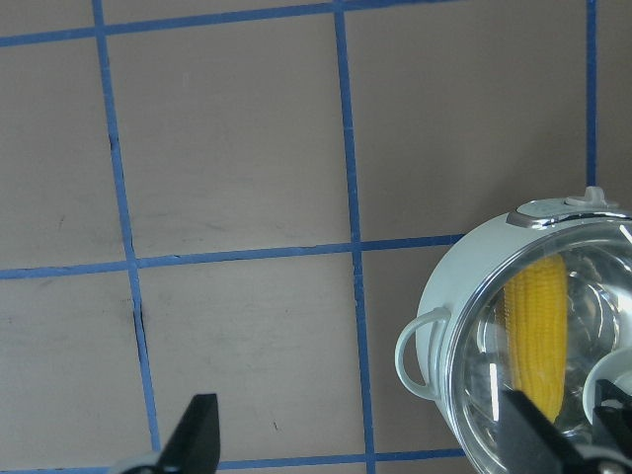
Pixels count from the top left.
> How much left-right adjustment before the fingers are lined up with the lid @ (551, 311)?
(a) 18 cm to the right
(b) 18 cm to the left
a
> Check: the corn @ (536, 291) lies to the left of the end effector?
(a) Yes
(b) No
b
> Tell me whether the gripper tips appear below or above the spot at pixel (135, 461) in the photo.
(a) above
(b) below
a
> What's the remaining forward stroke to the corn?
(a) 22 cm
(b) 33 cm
a
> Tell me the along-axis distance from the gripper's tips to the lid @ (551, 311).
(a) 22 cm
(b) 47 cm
a
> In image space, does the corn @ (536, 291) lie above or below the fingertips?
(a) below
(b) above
b
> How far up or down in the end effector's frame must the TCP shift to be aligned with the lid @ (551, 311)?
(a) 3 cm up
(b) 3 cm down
b
